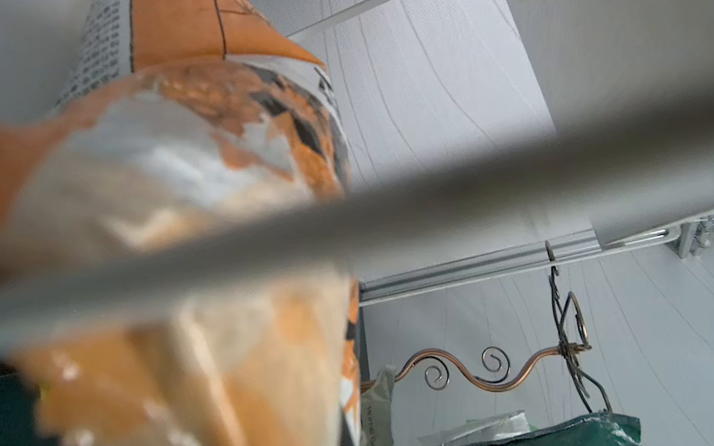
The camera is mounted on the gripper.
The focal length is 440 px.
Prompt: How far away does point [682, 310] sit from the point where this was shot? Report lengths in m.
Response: Point [682, 310] sits about 0.795 m away.

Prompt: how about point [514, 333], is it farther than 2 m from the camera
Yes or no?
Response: no

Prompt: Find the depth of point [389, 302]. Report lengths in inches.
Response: Estimated at 37.7 in.

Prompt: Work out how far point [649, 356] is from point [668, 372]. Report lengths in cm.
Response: Roughly 2.8 cm in a straight line.

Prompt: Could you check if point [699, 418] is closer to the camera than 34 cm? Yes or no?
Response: no

